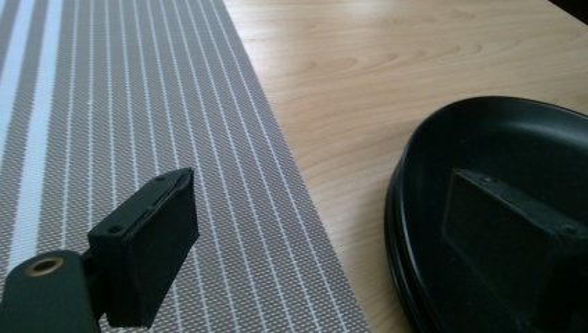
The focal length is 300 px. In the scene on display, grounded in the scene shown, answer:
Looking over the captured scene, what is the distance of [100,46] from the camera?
0.834ft

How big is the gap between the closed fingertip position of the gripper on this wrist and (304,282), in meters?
0.075

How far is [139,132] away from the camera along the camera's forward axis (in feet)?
0.679

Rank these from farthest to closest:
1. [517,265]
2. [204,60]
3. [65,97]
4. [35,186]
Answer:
[204,60]
[65,97]
[35,186]
[517,265]

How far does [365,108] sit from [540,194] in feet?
0.447

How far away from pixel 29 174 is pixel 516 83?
41.9cm

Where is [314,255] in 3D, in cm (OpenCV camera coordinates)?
(1.1, 5.1, 17.3)

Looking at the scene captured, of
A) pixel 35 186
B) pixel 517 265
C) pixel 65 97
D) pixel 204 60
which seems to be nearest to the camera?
pixel 517 265

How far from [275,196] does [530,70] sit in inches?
12.95

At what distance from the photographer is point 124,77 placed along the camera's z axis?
236 millimetres

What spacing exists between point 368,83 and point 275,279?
0.193m

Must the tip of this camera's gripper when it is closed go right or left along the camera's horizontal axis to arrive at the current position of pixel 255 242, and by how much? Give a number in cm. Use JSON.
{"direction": "left", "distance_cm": 3.2}

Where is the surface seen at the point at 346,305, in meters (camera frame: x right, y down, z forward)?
(0.028, 0.074, 0.159)

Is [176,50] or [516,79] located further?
[516,79]

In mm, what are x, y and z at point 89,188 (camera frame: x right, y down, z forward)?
(-122, 13, 178)

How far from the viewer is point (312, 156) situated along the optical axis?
0.216 m

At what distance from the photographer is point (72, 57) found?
0.792 ft

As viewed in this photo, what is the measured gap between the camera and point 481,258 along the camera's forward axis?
3.17 inches

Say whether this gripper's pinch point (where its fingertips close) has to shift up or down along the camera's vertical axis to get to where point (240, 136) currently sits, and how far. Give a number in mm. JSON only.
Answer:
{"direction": "up", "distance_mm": 29}

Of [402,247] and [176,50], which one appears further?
[176,50]

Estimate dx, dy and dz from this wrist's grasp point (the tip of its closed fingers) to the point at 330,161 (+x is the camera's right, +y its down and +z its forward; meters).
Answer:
(0.016, -0.011, 0.102)

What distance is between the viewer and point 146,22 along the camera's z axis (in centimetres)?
28.2

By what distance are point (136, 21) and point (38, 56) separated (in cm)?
8.6

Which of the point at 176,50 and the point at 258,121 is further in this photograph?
the point at 176,50

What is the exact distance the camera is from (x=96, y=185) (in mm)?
180

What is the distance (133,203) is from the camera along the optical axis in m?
0.075

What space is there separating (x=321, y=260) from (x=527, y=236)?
0.118 m
